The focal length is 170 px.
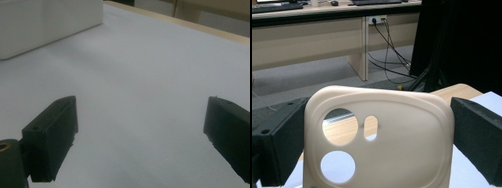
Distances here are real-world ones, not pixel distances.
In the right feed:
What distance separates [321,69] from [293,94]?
21.25 inches

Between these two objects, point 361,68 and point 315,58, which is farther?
point 361,68

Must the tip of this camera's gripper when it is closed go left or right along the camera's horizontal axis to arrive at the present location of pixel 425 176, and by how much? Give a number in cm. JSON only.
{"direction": "right", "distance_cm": 2.5}

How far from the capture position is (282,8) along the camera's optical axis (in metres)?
1.249

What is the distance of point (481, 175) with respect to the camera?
33.2 cm

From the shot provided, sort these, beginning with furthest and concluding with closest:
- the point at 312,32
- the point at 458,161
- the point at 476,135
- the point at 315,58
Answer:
the point at 315,58 > the point at 312,32 > the point at 458,161 > the point at 476,135

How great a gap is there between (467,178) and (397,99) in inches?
12.74

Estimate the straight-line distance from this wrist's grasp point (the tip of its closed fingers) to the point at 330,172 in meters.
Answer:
0.265

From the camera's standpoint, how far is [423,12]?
4.031ft

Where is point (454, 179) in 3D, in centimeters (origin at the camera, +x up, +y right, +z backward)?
(-15.8, 14.4, -32.4)

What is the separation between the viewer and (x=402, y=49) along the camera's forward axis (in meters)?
2.403

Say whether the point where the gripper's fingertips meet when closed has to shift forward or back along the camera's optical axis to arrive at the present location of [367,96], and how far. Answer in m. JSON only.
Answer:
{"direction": "back", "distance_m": 0.026}

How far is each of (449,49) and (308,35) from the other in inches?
44.78

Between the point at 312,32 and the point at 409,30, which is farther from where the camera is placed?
the point at 409,30

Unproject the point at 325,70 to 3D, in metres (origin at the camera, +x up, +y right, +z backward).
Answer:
(0.289, -0.622, -2.017)

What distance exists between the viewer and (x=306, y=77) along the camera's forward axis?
1863mm

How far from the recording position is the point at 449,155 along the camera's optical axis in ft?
0.307

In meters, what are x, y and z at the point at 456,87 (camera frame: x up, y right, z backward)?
(0.023, 0.276, -0.613)

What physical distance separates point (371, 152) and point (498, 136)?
2.24 inches

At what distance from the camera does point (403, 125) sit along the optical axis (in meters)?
0.090

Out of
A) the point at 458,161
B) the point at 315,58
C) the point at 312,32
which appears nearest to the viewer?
the point at 458,161

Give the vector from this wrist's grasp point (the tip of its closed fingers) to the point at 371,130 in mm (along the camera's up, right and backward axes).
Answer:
(-86, -17, -323)

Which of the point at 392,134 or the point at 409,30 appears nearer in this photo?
the point at 392,134

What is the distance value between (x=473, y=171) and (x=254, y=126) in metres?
1.479

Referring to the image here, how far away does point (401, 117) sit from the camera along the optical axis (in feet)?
0.295

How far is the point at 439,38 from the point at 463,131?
136.3 centimetres

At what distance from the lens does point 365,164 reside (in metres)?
0.092
